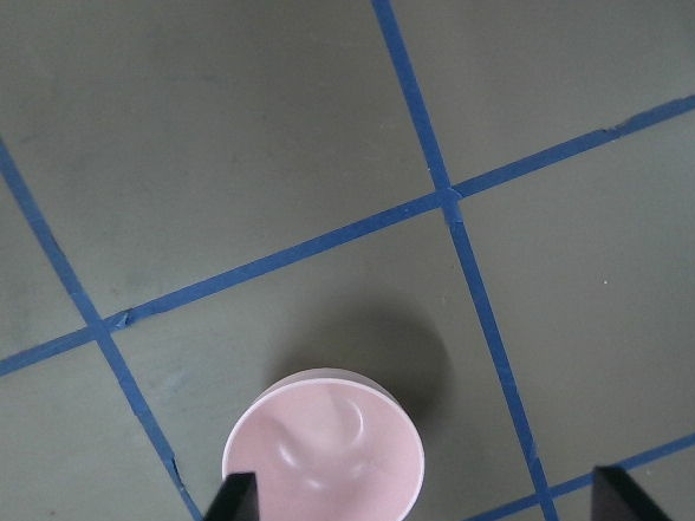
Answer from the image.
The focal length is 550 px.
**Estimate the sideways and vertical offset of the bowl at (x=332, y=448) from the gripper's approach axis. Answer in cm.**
left by 4.7; down by 7.8

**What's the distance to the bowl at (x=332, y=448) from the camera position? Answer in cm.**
38.0

